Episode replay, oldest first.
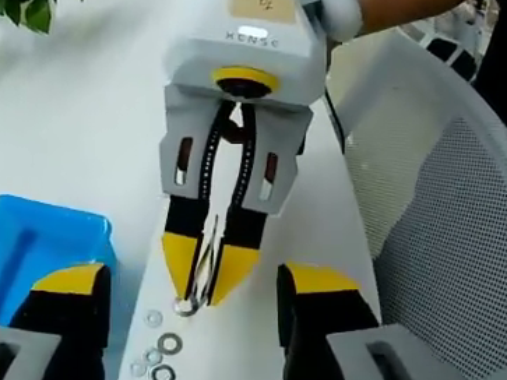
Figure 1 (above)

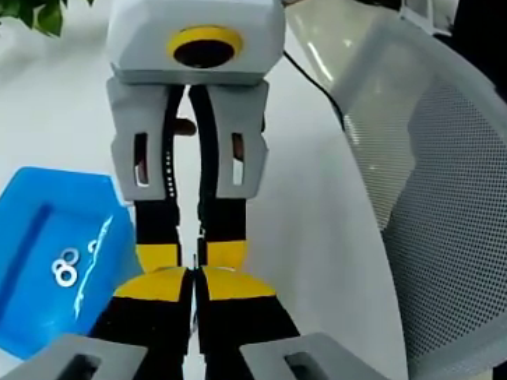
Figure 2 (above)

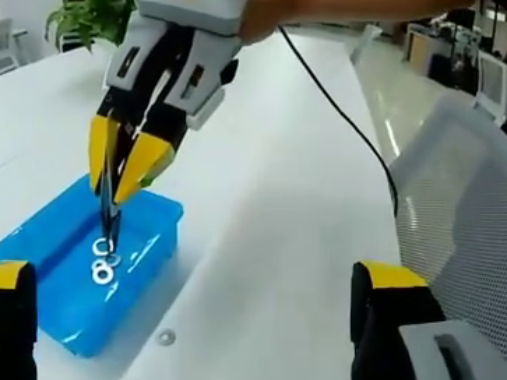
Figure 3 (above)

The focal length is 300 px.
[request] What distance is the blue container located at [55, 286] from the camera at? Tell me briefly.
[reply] About 0.221 m.
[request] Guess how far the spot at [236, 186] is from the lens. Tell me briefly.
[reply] Around 0.389 m.
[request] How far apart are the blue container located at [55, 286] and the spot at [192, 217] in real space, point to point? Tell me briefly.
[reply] roughly 0.170 m
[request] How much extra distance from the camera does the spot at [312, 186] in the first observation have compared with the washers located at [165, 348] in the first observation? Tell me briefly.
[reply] Just about 0.130 m.
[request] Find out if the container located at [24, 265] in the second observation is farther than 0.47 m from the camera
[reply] No
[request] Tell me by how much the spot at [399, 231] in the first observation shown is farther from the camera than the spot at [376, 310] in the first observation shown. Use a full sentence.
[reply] The spot at [399, 231] in the first observation shown sits 0.050 m further back.
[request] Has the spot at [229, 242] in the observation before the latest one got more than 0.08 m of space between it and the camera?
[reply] Yes
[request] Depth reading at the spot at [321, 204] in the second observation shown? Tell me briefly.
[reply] Depth: 0.301 m.
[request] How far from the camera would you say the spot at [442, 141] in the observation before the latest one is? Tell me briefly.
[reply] Maybe 0.271 m.
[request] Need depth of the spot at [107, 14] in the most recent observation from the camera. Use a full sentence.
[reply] The camera is 0.507 m from the spot at [107, 14] in the most recent observation.
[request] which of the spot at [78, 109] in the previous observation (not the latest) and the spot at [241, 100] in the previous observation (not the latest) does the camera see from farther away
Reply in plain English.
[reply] The spot at [78, 109] in the previous observation (not the latest), by depth.
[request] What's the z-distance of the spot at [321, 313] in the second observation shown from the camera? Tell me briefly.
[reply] About 0.224 m from the camera.
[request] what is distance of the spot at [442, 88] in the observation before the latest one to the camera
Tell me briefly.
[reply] Around 0.279 m.
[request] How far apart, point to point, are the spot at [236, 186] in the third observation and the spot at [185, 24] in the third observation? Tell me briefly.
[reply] It's about 0.244 m.
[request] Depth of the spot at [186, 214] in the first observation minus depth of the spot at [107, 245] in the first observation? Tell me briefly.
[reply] Estimated -0.046 m.
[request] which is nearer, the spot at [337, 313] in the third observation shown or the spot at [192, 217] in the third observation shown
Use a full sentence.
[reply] It looks like the spot at [337, 313] in the third observation shown is nearer.
